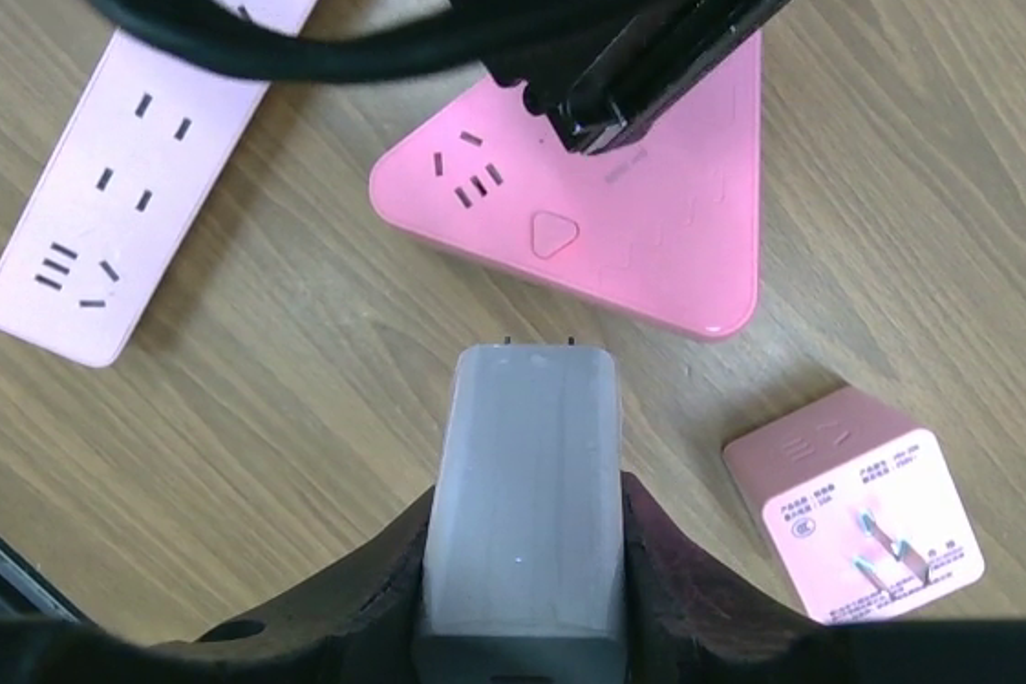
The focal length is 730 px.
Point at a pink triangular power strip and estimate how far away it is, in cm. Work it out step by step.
Location: (642, 229)
Endpoints: (370, 183), (757, 188)
Span in the image = sqrt((757 - 370)^2 + (188 - 183)^2) = 387 px
True span: about 12.5 cm
Distance from the camera = focal length * true span / span in the image = 730 * 12.5 / 387 = 23.6 cm
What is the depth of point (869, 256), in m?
0.271
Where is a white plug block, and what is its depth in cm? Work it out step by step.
Location: (520, 646)
Endpoints: (425, 563), (622, 563)
Span in the image = 622 - 425 = 197 px
True span: about 2.8 cm
Distance from the camera = focal length * true span / span in the image = 730 * 2.8 / 197 = 10.4 cm
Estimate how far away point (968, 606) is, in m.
0.298
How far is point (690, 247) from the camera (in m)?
0.231
